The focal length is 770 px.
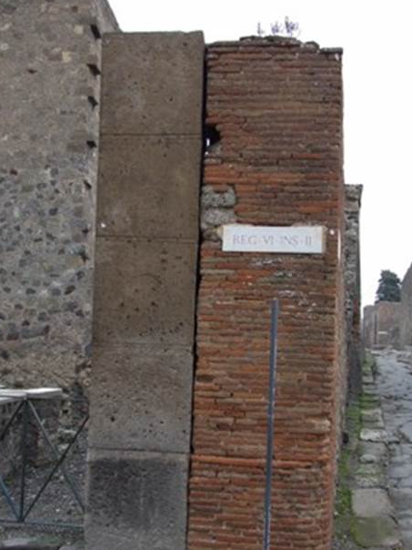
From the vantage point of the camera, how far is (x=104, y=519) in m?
4.54

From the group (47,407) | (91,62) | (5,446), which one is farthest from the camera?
(91,62)

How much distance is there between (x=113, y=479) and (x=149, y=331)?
91 centimetres

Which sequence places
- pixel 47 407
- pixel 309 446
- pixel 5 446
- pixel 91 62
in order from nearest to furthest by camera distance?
pixel 309 446 → pixel 5 446 → pixel 47 407 → pixel 91 62

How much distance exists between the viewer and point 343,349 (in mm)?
8059

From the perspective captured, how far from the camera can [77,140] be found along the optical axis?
10279 mm

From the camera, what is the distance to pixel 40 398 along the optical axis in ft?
25.1

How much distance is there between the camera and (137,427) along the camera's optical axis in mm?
4572

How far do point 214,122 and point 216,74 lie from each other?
294 mm

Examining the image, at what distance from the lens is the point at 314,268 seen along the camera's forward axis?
450 cm

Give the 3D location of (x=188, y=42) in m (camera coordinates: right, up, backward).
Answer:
(-0.10, 1.40, -4.74)

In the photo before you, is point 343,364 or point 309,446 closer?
point 309,446

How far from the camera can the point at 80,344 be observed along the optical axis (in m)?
10.1

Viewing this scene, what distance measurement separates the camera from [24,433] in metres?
5.80

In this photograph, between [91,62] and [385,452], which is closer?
[385,452]

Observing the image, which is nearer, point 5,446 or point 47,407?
point 5,446

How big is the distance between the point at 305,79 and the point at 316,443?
6.97 ft

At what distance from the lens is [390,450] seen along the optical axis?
9755 mm

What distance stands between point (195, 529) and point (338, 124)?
2509 mm

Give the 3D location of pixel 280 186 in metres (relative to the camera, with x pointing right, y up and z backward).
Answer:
(0.44, 0.52, -4.60)

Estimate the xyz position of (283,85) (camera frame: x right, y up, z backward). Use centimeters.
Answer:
(46, 112, -465)

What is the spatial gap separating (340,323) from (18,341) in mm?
5509

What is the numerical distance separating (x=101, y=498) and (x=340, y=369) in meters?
3.29
